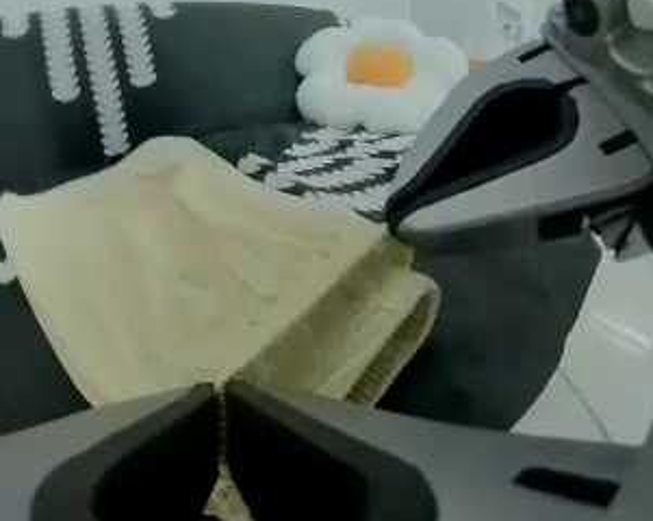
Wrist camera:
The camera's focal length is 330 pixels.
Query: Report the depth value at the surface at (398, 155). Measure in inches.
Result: about 18.6in
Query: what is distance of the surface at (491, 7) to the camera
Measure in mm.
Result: about 791mm
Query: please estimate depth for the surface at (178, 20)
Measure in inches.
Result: about 17.7in
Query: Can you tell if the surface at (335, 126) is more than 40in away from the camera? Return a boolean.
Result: false
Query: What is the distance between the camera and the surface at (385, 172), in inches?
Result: about 15.9in
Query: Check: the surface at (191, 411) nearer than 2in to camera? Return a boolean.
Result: false
